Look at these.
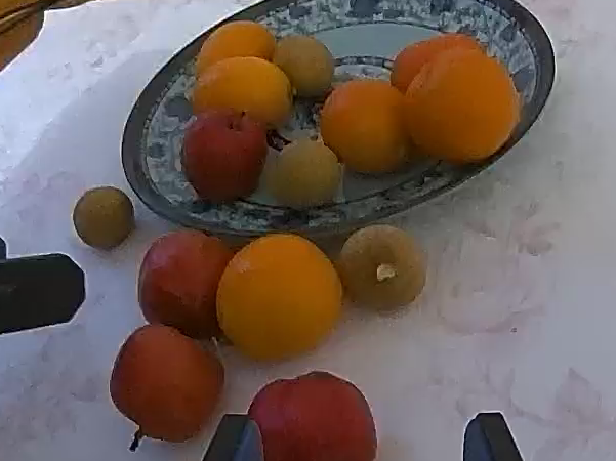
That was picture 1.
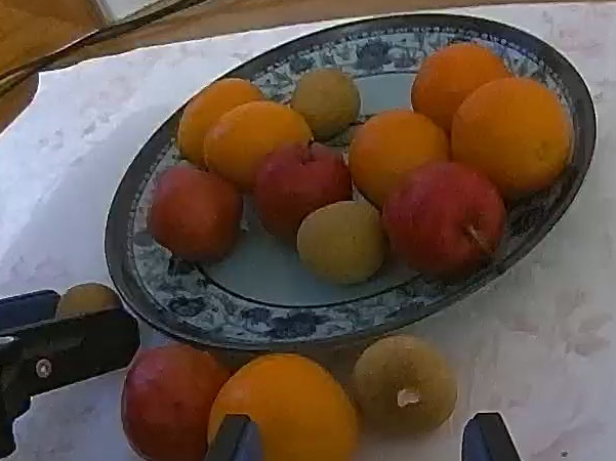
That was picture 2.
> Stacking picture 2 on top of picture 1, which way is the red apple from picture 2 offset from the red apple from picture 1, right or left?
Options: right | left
right
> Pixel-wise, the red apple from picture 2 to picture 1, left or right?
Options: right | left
left
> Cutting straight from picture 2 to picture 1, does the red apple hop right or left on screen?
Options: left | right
left
